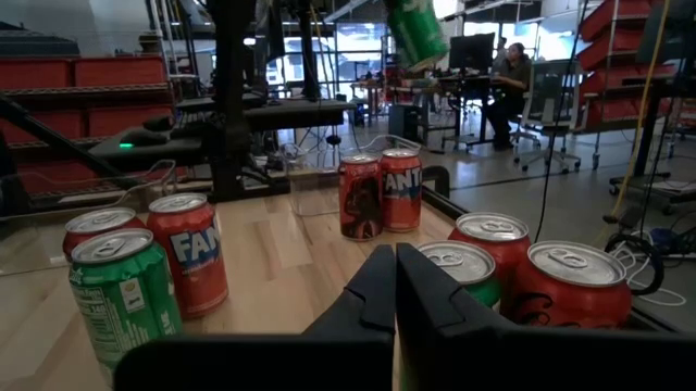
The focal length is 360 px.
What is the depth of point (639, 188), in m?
2.799
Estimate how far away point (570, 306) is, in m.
0.207
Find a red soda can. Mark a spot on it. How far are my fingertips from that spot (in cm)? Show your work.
Where the fingertips would meet: pixel (386, 259), depth: about 10.9 cm
Red soda can: pixel (359, 169), depth: about 49.7 cm
Forward = object depth - fingertip depth = 49.7 - 10.9 = 38.8 cm
Right of the fingertips: about 0.0 cm
Down from the fingertips: about -5.9 cm
Total distance = sqrt(forward^2 + right^2 + down^2) = sqrt(38.8^2 + 0.0^2 + (-5.9)^2) = 39.2 cm
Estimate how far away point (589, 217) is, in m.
2.674
